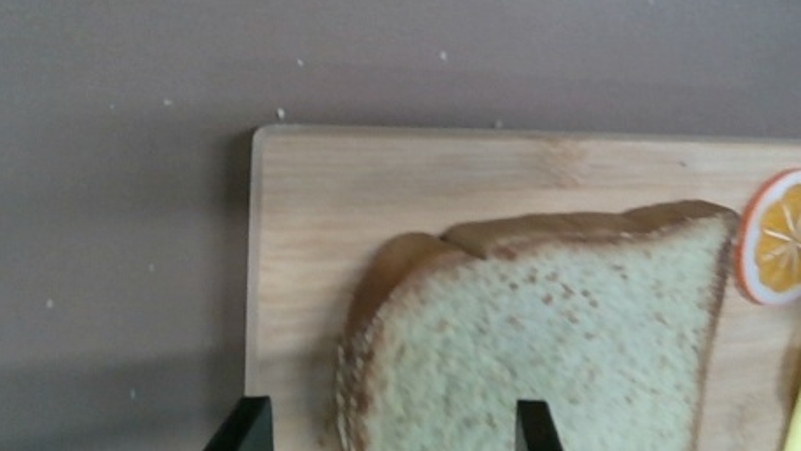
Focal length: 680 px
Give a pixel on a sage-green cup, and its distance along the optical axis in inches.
I can't spot any sage-green cup.
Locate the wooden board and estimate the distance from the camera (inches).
(x=404, y=185), 8.2in
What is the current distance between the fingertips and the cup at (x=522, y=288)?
I can't tell, because I don't see any cup.
